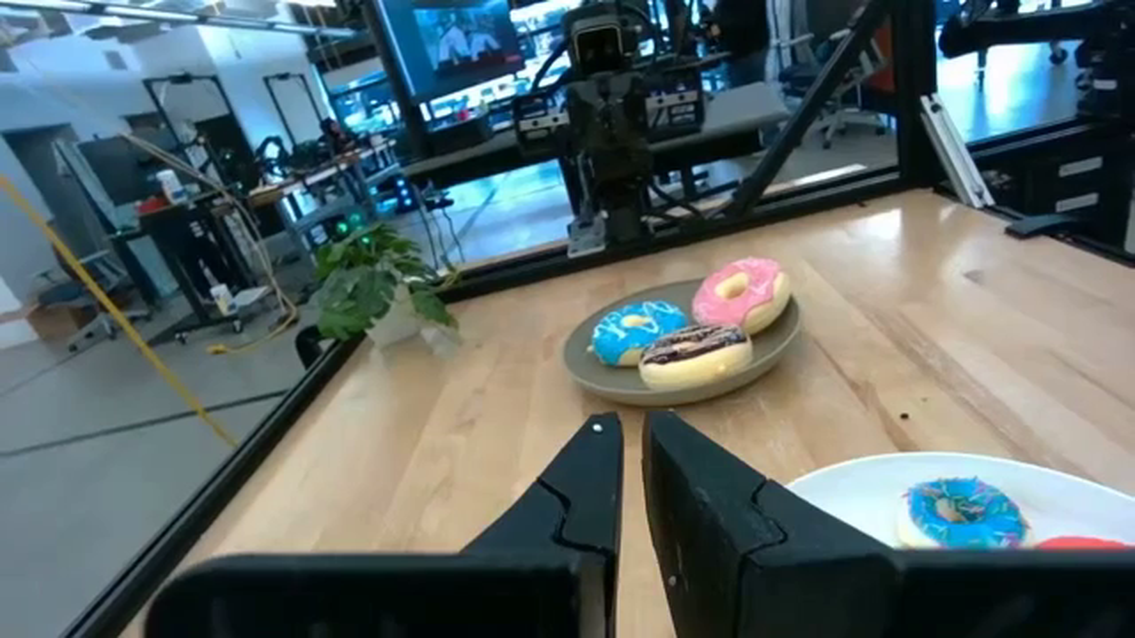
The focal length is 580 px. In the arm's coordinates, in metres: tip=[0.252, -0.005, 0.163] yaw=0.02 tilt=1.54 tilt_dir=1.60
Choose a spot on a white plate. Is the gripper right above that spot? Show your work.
White plate: at (1073, 507)
Spot straight below the gripper: below the picture
Error right in the picture: about 0.166 m
Error up in the picture: about 0.099 m
Picture right, in the arm's axes = (cos(yaw), sin(yaw)) = (cos(0.02), sin(0.02)) = (1.000, 0.020)
Picture up, in the arm's axes = (-sin(yaw), cos(yaw)) = (-0.020, 1.000)
Move = error right * picture right + error up * picture up = 0.166 * (1.000, 0.020) + 0.099 * (-0.020, 1.000) = (0.164, 0.102) m
New position = tip + move = (0.252, -0.005) + (0.164, 0.102) = (0.416, 0.097) m
Distance to move = sqrt(0.164^2 + 0.102^2) = 0.193 m
Lined up (within 0.02 m)? 0.193 >= 0.02, so no
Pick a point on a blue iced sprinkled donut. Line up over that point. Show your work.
Blue iced sprinkled donut: at (963, 516)
Spot straight below the gripper: below the picture
Error right in the picture: about 0.126 m
Error up in the picture: about 0.106 m
Picture right, in the arm's axes = (cos(yaw), sin(yaw)) = (cos(0.02), sin(0.02)) = (1.000, 0.020)
Picture up, in the arm's axes = (-sin(yaw), cos(yaw)) = (-0.020, 1.000)
Move = error right * picture right + error up * picture up = 0.126 * (1.000, 0.020) + 0.106 * (-0.020, 1.000) = (0.124, 0.109) m
New position = tip + move = (0.252, -0.005) + (0.124, 0.109) = (0.376, 0.104) m
Distance to move = sqrt(0.124^2 + 0.109^2) = 0.165 m
Lined up already (within 0.02 m)? 0.165 >= 0.02, so no
